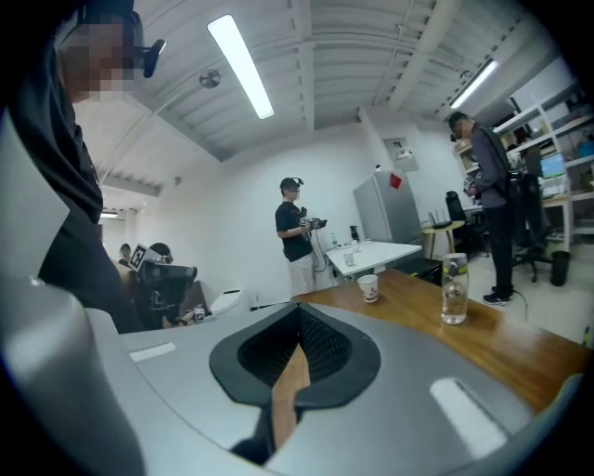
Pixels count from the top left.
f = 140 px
closer one? the surface at (256, 107) / the surface at (289, 150)
surface at (256, 107)

Report the depth value at the surface at (215, 272). Give it in meters.
2.15

What depth does the camera see the surface at (268, 137) at? Give it in meters.
2.11

Tell me the distance between the camera and the surface at (284, 291). Give it in meters.
2.04

Say the depth of the surface at (335, 170). Give it in meters.
2.00

From where this photo was taken, how far away is the surface at (241, 219)? Give it in meters.
2.12

